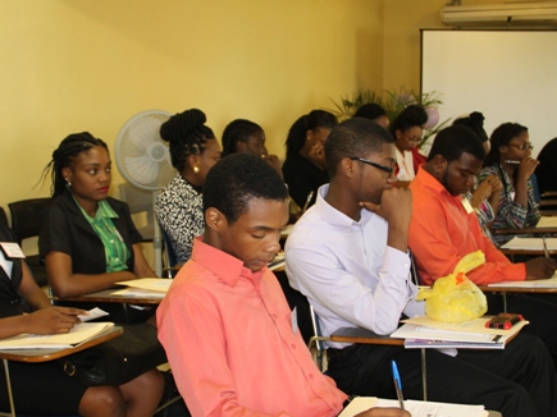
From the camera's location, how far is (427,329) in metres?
2.35

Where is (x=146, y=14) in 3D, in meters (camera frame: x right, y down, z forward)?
(-1.01, -1.48, 5.92)

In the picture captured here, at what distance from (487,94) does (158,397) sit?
301 inches

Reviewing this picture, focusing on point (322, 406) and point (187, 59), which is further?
point (187, 59)

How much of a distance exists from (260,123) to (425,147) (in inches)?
102

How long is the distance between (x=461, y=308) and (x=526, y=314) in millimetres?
960

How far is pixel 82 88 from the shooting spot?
5362 mm

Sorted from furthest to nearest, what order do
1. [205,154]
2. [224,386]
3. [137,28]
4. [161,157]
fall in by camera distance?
[137,28], [161,157], [205,154], [224,386]

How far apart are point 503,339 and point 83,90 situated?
395cm

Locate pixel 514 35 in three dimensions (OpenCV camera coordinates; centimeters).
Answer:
(285, -210, 933)

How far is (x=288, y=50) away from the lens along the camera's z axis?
7.92 meters

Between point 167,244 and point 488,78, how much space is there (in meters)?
6.77

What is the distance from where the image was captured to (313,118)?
550cm

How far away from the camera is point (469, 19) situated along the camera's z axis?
9.52 metres

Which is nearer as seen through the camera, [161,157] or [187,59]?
[161,157]

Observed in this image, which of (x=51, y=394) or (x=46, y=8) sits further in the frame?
(x=46, y=8)

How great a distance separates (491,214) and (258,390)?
2.82m

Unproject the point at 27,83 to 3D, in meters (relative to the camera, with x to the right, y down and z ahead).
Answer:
(-1.61, -0.80, 4.97)

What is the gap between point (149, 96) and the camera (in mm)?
5977

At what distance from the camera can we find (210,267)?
1.80 metres

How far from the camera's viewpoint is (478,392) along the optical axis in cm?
230

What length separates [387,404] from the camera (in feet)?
5.80

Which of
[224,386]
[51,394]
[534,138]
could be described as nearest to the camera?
[224,386]
